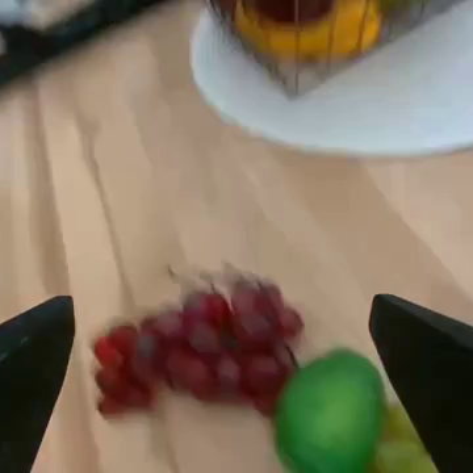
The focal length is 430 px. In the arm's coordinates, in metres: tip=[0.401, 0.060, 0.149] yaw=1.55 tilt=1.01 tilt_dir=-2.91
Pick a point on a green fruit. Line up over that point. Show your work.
Green fruit: pixel (329, 415)
Spot straight below the gripper: (293, 407)
Offset right in the image: about 0.014 m
Offset up in the image: about -0.005 m
Image right, in the arm's axes = (cos(yaw), sin(yaw)) = (cos(1.55), sin(1.55)) = (0.021, 1.000)
Image up, in the arm's axes = (-sin(yaw), cos(yaw)) = (-1.000, 0.021)
Move = offset right * image right + offset up * image up = 0.014 * (0.021, 1.000) + (-0.005) * (-1.000, 0.021) = (0.005, 0.014) m
Target = tip + move = (0.401, 0.060) + (0.005, 0.014) = (0.406, 0.074) m
Distance to move = sqrt(0.005^2 + 0.014^2) = 0.015 m
Lined up to begin with (within 0.02 m)? 0.015 < 0.02, so yes
